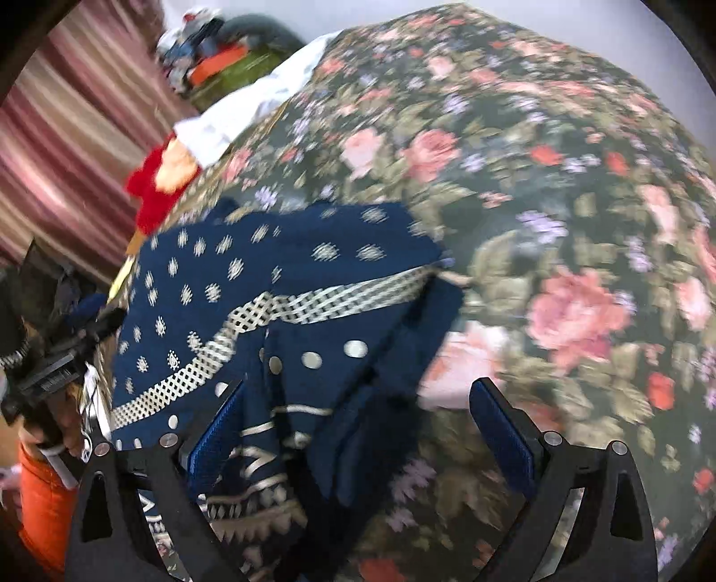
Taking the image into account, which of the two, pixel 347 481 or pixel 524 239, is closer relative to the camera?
pixel 347 481

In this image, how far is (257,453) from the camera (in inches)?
3.67

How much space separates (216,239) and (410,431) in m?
0.153

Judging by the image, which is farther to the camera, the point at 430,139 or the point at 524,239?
the point at 430,139

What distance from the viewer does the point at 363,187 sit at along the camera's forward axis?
22.4cm

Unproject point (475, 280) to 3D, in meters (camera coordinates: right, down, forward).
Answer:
(0.065, -0.012, 0.149)

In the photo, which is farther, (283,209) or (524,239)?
(283,209)

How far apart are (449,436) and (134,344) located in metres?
0.196

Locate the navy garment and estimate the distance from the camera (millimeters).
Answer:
(278,286), 128 millimeters

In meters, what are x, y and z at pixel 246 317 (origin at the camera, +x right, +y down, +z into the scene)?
(-0.056, 0.007, 0.125)

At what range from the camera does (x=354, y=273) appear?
13.1 centimetres

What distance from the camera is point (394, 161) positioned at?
0.208 meters

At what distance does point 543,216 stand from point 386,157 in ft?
0.452

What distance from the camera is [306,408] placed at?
0.365 feet

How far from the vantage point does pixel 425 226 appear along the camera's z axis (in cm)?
17.5

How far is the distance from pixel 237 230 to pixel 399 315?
4.21 inches

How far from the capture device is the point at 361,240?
141 millimetres

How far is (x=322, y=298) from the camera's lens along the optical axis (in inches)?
4.99
